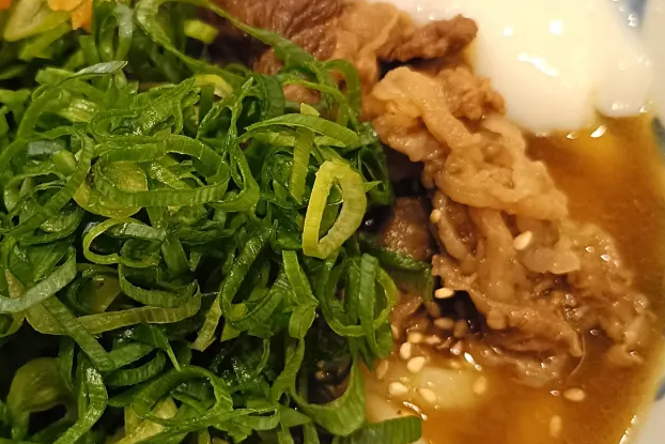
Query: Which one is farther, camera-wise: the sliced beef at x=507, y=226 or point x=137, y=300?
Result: The sliced beef at x=507, y=226
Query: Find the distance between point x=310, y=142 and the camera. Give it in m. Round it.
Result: Approx. 0.20 m
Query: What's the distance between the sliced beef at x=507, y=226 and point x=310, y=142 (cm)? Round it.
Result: Approx. 4 cm
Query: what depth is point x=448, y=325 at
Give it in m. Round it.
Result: Approx. 0.23 m
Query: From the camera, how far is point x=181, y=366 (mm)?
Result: Approx. 198 mm
